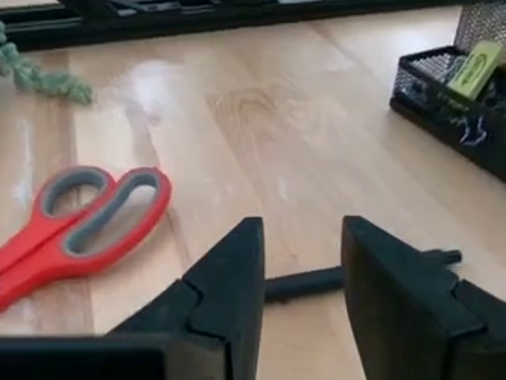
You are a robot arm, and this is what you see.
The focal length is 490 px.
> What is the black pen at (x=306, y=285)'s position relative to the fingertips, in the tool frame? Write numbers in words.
one centimetre to the right, seven centimetres down, eight centimetres forward
